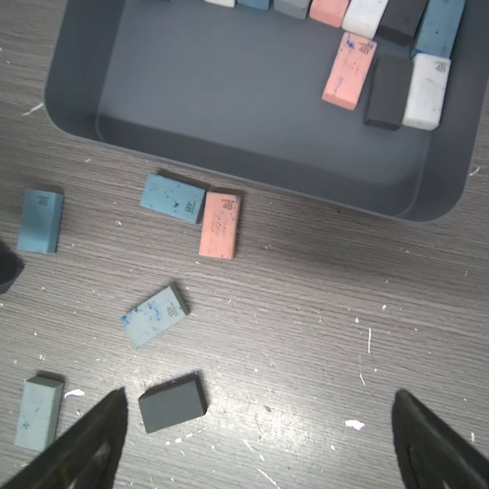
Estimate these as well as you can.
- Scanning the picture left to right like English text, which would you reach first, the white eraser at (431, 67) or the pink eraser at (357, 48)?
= the pink eraser
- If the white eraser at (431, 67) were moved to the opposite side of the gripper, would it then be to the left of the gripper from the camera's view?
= yes
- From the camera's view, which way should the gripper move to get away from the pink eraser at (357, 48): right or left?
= left
